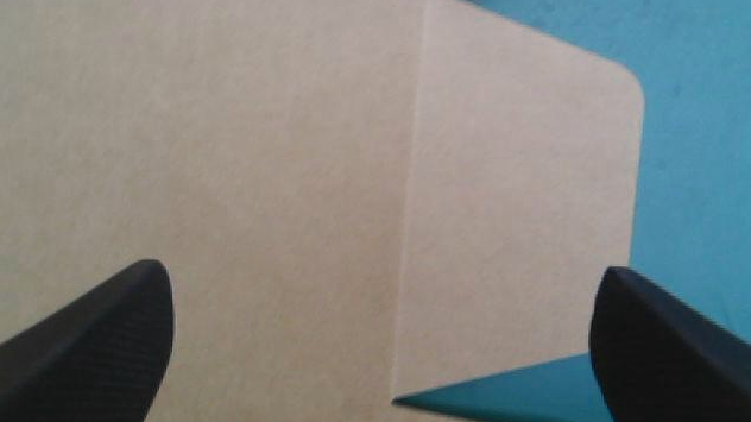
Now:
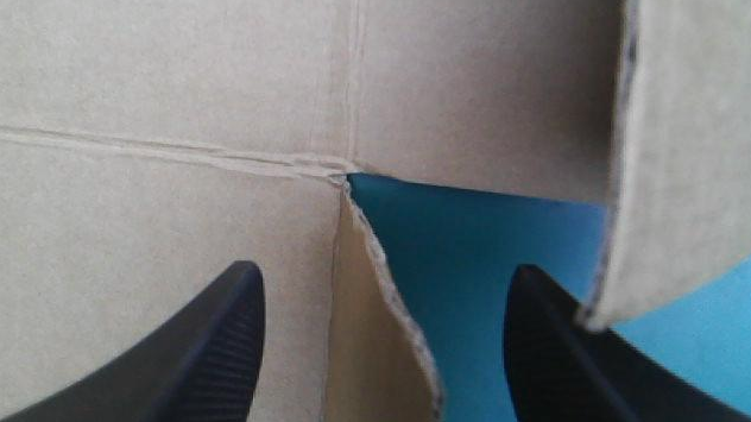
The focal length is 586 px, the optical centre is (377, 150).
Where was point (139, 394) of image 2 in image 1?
on the gripper
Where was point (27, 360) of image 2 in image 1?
out of view
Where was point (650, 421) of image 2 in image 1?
on the gripper
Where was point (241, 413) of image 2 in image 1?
on the gripper
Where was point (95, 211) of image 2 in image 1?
out of view
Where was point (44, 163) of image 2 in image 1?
out of view
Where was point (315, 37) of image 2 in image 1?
out of view
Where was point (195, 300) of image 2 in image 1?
on the gripper
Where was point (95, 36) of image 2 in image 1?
out of view
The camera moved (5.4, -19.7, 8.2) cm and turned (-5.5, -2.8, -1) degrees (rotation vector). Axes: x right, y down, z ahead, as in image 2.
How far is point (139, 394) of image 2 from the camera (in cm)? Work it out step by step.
In image 1: it moves with the camera, so can't triangulate
Estimated depth ≈ 7.3 cm
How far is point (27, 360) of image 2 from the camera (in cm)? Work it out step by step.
In image 1: out of view, so can't triangulate
Estimated depth ≈ 17.9 cm
